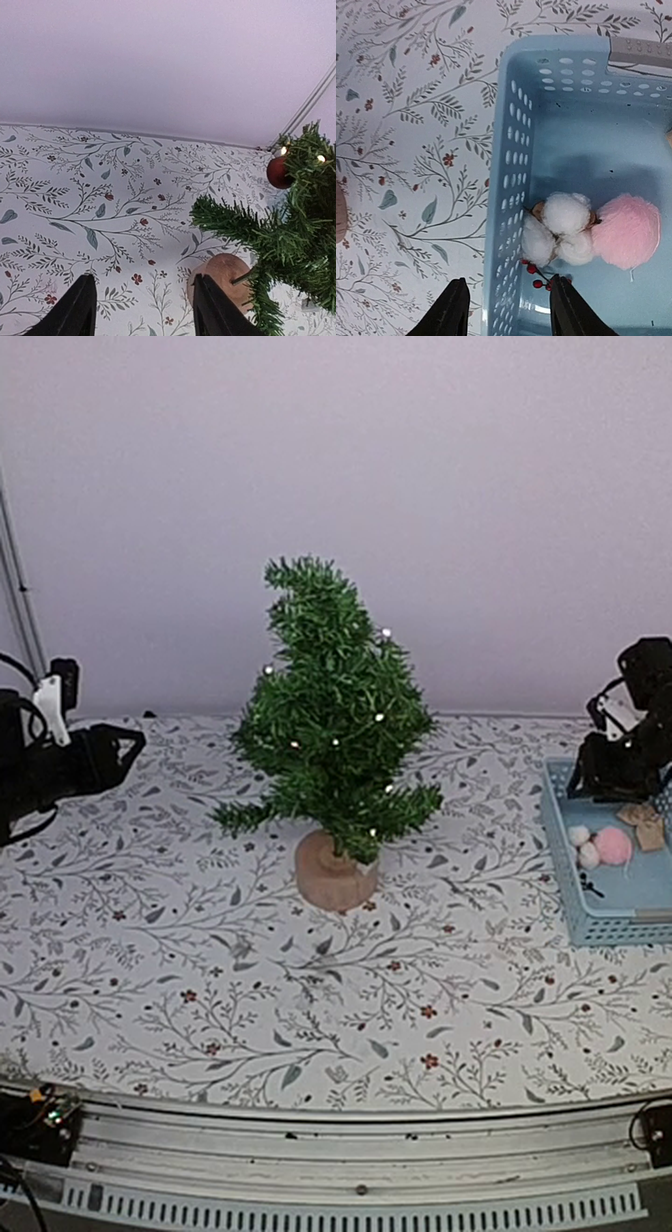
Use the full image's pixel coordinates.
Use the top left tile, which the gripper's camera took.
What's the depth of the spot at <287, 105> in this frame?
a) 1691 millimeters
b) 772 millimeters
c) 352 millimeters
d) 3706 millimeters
b
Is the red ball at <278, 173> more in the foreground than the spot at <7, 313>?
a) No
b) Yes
a
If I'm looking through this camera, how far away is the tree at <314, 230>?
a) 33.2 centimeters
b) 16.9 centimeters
b
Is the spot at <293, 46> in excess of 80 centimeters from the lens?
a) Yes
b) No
b
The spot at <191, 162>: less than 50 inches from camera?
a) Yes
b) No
a
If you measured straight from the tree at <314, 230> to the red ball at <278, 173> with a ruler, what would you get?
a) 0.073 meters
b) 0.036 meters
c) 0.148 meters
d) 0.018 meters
c
